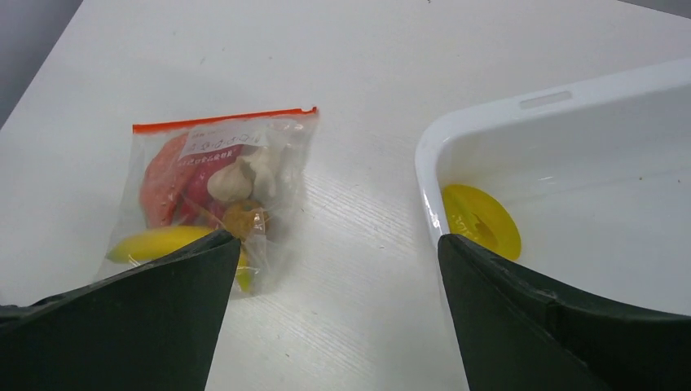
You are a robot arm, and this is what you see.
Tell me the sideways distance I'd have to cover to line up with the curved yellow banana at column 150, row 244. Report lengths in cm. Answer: 20.3 left
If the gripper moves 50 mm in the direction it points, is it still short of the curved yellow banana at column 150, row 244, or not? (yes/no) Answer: yes
